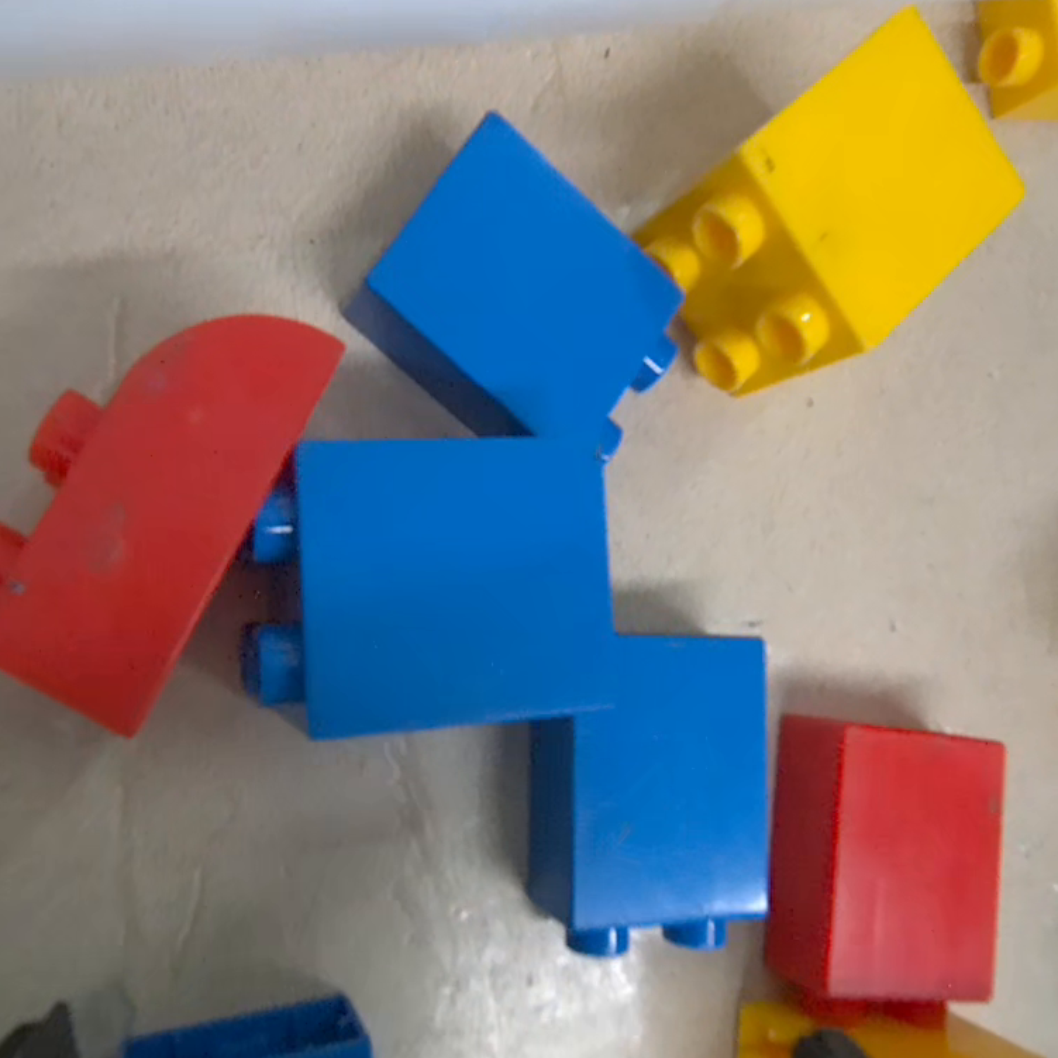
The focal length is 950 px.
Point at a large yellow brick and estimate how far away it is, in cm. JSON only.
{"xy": [837, 204], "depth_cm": 13.1}
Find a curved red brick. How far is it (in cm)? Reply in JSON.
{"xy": [140, 524], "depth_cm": 10.3}
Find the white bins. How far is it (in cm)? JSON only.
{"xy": [245, 14], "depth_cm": 11.4}
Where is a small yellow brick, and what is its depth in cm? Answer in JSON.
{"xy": [1055, 50], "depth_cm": 16.6}
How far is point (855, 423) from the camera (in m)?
0.168
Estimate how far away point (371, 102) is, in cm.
14.7
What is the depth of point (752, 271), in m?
0.139
